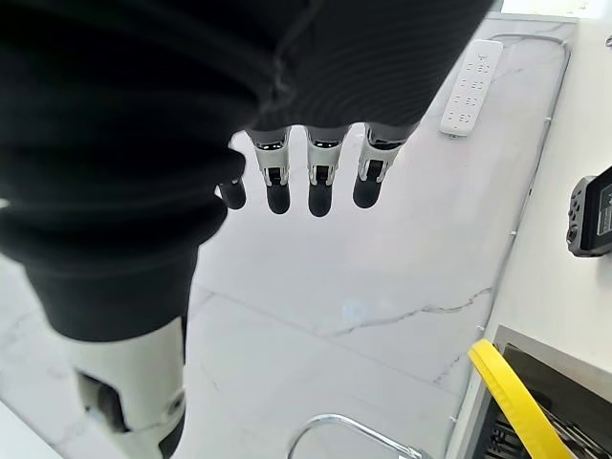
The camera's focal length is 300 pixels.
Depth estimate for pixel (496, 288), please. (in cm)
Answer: I'd estimate 62.8 cm.
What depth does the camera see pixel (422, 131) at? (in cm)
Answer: Roughly 71.7 cm.
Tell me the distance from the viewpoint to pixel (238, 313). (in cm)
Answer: Its depth is about 85.1 cm.
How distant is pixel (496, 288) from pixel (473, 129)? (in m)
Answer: About 0.354 m, straight-line.
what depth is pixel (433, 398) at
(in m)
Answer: About 0.650 m.
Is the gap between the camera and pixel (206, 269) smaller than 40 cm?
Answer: No.
